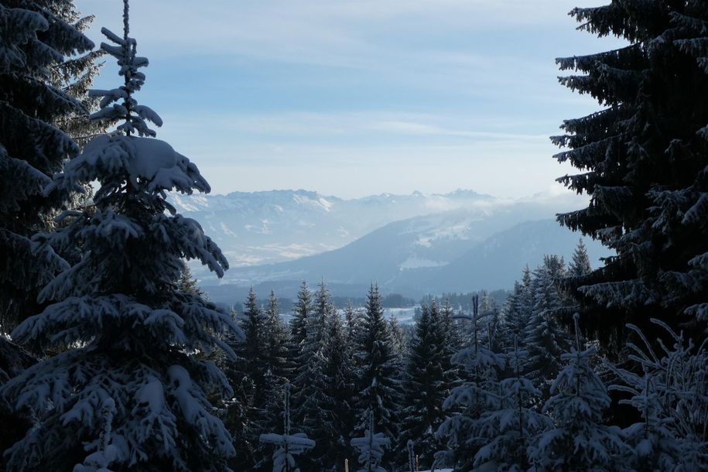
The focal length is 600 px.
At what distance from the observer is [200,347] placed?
291 inches

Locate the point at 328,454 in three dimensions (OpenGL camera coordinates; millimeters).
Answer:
(-1617, -13847, -37812)

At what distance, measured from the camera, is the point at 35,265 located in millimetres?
9203

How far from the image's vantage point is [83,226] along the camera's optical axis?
21.7ft

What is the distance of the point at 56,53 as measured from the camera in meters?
9.55

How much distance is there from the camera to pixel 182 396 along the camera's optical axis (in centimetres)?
636

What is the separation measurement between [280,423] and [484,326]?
3381 cm

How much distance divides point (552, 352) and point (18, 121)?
36.2 meters

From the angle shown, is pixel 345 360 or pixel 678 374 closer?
pixel 678 374

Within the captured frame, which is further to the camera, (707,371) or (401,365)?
(401,365)

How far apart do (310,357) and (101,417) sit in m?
34.2

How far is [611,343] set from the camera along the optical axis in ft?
39.2

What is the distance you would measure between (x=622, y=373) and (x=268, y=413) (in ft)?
113

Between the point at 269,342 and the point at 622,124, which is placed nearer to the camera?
the point at 622,124

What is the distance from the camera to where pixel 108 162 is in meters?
6.43

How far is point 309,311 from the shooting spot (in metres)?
45.1

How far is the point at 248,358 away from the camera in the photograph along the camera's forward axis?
4153 centimetres

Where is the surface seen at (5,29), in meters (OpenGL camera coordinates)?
(-5.05, 3.00, -8.66)

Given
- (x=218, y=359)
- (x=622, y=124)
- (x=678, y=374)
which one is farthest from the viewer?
(x=218, y=359)

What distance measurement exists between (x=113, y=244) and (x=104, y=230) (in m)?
0.19

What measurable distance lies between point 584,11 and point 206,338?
954 centimetres

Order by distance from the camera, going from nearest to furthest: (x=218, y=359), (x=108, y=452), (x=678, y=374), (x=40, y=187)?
(x=108, y=452), (x=678, y=374), (x=40, y=187), (x=218, y=359)

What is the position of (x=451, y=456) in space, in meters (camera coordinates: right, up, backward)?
(1.11, -2.50, -6.77)
